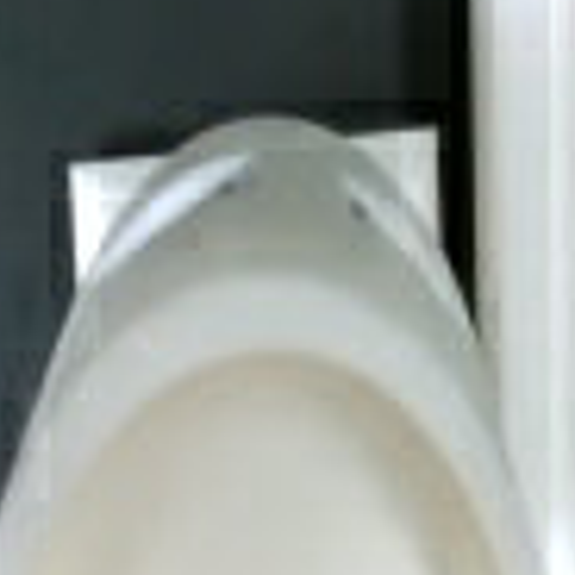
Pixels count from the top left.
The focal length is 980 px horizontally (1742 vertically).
[request] How far is it from the spot at pixel column 453, row 90 over to the spot at pixel column 453, row 71, in cm?
[reply] Approximately 0.3 cm.
[request] Camera-to-spot at pixel column 21, row 365 range, in cm?
[reply] Maybe 25.1 cm.
[request] What's the straight distance from the spot at pixel column 21, row 365 over to the spot at pixel column 315, row 40, in cm?
[reply] About 8.3 cm apart.
[request] From where this photo was taken, how far away is the spot at pixel column 315, row 40, in cm?
[reply] The camera is 25.0 cm from the spot at pixel column 315, row 40.
[request] Distance of the spot at pixel column 46, row 309 from camera < 50 cm? Reply YES or NO.
[reply] YES
[request] Can you tell how far the spot at pixel column 453, row 90 is from the camera, in cm?
[reply] It's roughly 25.1 cm from the lens.
[request] Distance of the spot at pixel column 453, row 71 from the lens, in cm?
[reply] About 25.1 cm from the camera.
[request] Where along the depth axis is the spot at pixel column 465, row 271, counting from the camera, in cm?
[reply] It's roughly 24.8 cm from the lens.
